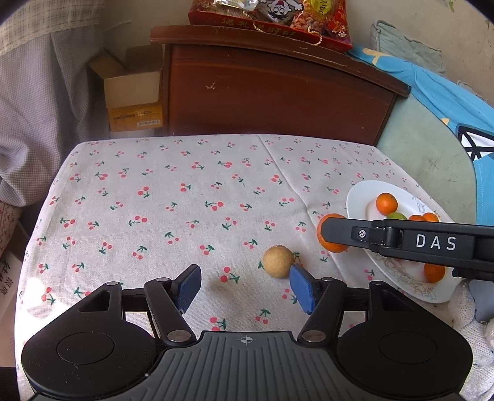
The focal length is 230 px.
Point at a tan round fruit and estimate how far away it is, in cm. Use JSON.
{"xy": [278, 261], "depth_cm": 17.7}
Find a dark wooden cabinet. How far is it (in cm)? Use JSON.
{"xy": [278, 92], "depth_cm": 33.4}
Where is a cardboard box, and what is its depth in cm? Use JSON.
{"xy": [133, 89], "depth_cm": 37.6}
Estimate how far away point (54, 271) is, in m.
0.140
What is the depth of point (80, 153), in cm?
25.0
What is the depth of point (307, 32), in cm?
39.8
